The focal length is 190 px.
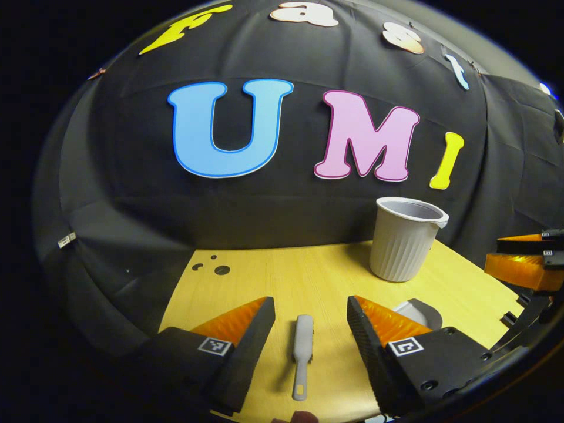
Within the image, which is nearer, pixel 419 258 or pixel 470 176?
pixel 419 258

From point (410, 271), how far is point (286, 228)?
1.461 ft

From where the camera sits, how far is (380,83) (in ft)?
1.390

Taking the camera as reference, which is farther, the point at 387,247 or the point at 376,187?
the point at 376,187

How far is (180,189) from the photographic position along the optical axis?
521mm

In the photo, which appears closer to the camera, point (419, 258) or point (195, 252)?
point (419, 258)

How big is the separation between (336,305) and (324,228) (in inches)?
12.66

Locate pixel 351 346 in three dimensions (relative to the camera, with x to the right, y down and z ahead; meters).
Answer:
(0.134, 0.331, 0.284)

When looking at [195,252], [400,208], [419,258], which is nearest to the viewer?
[419,258]

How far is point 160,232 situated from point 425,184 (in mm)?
1049

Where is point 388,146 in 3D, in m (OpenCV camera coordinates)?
(0.350, -0.256, 0.527)

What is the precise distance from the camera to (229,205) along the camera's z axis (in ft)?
1.910

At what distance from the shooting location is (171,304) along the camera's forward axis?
40.1cm

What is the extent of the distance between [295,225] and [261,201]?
0.159m

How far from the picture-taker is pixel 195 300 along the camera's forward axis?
1.424 feet

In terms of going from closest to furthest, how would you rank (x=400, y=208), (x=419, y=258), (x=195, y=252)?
(x=419, y=258)
(x=400, y=208)
(x=195, y=252)

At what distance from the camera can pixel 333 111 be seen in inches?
18.54

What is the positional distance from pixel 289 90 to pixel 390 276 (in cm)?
68.6

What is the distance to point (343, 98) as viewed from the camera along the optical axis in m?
0.451

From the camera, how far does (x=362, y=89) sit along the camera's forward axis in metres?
0.437

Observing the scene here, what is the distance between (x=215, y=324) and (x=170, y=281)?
64.1 cm

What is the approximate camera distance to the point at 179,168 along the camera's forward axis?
1.599 feet

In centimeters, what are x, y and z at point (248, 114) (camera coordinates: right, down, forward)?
(-10.3, -30.0, 44.8)
